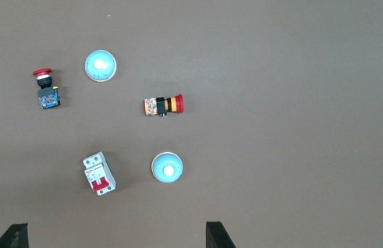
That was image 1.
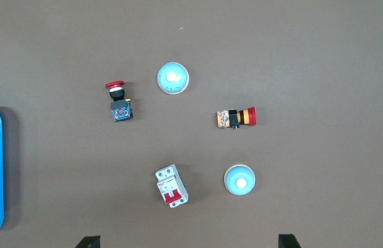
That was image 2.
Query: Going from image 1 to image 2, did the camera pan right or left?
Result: left
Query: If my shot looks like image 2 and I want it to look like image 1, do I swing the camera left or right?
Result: right
